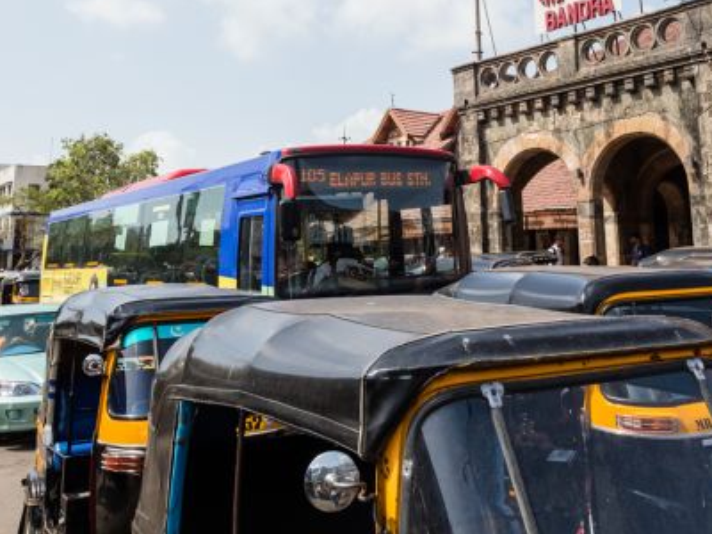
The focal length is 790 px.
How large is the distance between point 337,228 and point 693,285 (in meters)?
4.87

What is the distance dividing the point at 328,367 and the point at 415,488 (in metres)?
0.45

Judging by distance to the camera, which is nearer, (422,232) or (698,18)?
(422,232)

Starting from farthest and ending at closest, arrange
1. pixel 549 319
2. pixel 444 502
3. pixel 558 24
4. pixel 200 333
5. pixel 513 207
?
pixel 558 24, pixel 513 207, pixel 200 333, pixel 549 319, pixel 444 502

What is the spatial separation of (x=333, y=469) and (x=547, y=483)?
1.84ft

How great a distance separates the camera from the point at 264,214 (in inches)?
383

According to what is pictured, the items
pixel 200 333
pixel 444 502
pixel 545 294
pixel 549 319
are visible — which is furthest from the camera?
pixel 545 294

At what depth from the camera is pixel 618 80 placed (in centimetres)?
1462

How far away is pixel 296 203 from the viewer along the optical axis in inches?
376

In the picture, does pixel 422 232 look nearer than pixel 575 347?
No

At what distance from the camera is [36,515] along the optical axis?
6232 millimetres

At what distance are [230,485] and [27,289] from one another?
21.9 metres

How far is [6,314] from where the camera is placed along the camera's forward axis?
11.4 m

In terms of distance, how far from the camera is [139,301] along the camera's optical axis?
17.2 feet

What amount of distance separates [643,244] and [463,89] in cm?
604

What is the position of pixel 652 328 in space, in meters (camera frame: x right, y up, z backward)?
(0.91, -0.19, -2.34)

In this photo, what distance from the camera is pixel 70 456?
575 cm

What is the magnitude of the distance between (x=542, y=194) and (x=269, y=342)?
20966 millimetres

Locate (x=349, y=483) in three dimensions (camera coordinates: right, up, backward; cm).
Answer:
(0, -54, -208)

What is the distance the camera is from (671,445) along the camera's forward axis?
7.45ft

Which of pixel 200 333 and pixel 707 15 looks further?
pixel 707 15

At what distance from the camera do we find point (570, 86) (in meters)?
15.5

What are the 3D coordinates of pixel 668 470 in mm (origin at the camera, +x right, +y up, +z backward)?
(913, -588, -2255)
